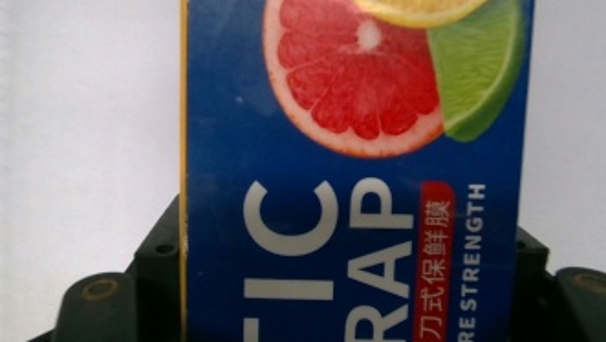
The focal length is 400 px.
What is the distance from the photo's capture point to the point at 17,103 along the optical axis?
0.196 m

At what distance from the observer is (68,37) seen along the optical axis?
0.636ft

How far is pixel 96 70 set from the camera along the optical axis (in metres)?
0.194

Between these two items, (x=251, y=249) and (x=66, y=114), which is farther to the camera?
(x=66, y=114)

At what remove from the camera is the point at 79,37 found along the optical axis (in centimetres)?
19.4

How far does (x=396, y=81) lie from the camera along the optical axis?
0.052m

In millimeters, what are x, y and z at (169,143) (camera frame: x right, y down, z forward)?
(-65, -13, 193)

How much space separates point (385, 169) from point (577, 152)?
180 mm

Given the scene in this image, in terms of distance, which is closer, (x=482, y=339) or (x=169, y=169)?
(x=482, y=339)

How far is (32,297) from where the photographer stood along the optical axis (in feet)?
0.643

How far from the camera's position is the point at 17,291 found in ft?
0.644

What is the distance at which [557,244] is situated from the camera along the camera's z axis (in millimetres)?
190

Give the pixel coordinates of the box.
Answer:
(359, 202)

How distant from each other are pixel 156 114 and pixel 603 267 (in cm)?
22.6

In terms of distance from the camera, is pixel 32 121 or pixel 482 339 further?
pixel 32 121

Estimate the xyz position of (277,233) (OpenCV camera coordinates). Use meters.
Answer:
(-0.003, 0.008, 0.053)

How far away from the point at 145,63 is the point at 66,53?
0.135 ft
